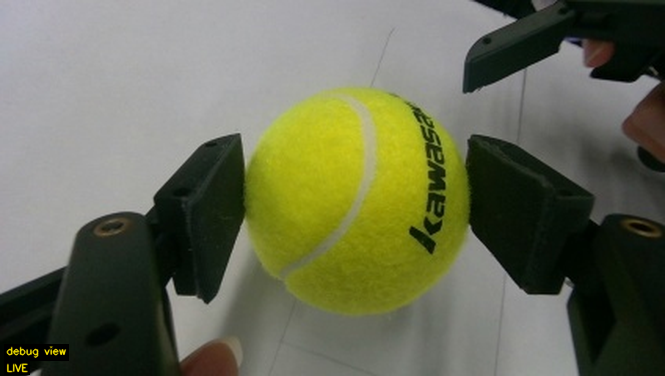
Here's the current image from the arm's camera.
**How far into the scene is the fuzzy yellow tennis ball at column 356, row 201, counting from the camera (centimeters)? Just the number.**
6.7

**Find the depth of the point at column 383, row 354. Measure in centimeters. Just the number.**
13.9

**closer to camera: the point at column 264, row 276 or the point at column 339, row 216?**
point at column 339, row 216

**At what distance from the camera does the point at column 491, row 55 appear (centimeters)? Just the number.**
13.2

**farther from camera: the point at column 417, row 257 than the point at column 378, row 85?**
No.

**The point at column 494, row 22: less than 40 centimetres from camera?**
Yes.

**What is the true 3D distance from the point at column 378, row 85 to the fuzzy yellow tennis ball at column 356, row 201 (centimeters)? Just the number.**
14.3

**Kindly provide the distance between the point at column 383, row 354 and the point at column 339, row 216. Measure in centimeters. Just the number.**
9.7

